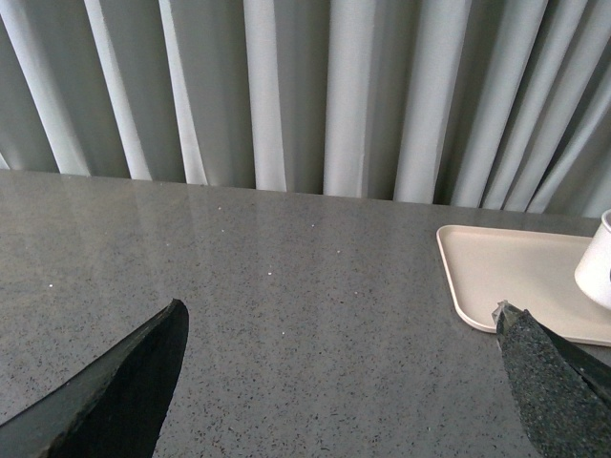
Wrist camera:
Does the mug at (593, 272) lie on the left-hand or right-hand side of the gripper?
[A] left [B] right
[B] right
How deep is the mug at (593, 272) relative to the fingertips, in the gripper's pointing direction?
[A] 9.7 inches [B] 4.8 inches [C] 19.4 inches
[A] 9.7 inches
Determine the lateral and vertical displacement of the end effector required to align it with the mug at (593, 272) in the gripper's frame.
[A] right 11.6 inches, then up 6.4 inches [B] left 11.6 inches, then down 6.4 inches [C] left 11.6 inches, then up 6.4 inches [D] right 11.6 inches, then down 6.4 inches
[D] right 11.6 inches, then down 6.4 inches
